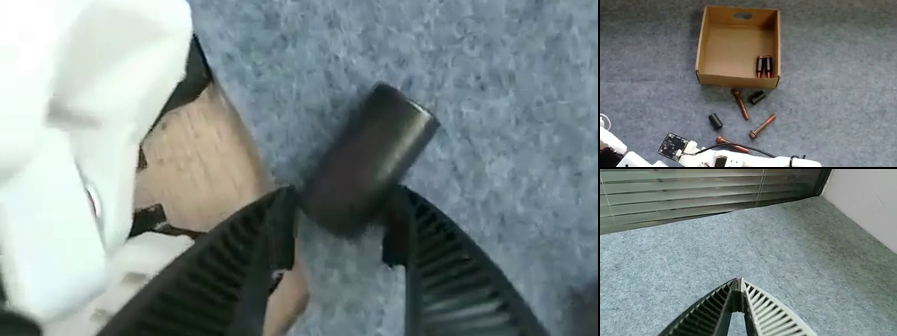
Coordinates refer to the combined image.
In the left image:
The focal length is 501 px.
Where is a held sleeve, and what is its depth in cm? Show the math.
Location: (367, 156)
Endpoints: (321, 226), (410, 99)
Span in the image = √((410 − 321)² + (226 − 99)²) = 155 px
True span ≈ 3.8 cm
Depth = focal length × true span ÷ span in the image = 501 × 3.8 ÷ 155 = 12.3 cm
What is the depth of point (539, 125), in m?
0.13
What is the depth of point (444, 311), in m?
0.08
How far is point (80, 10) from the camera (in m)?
0.07
